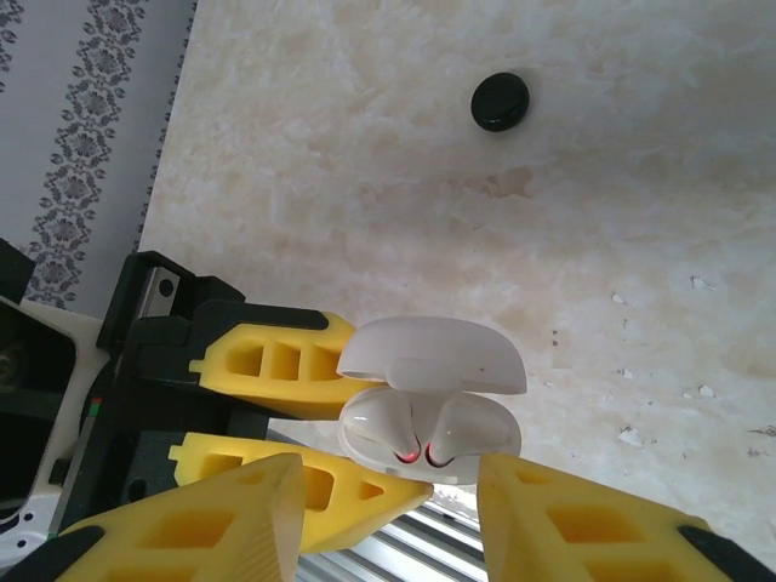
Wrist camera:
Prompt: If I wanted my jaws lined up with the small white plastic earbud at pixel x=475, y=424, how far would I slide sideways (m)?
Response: 0.020 right

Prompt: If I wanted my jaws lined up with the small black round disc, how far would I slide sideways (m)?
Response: 0.096 right

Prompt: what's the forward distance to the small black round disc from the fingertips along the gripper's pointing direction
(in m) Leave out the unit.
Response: 0.358

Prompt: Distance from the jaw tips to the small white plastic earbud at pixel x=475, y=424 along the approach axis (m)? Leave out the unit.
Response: 0.020

